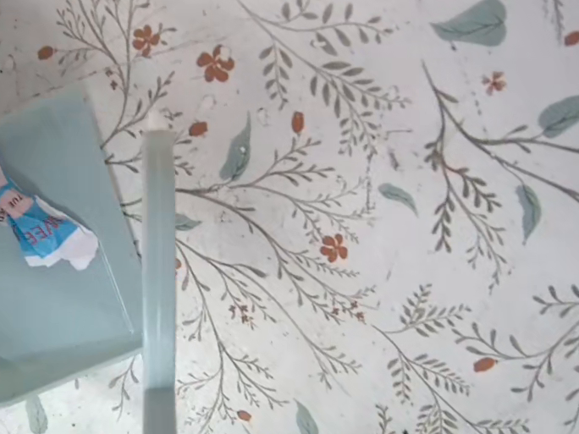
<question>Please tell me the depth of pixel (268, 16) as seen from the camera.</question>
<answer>about 292 mm</answer>
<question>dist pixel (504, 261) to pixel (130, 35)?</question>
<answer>about 217 mm</answer>
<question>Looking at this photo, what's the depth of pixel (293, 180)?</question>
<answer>about 303 mm</answer>
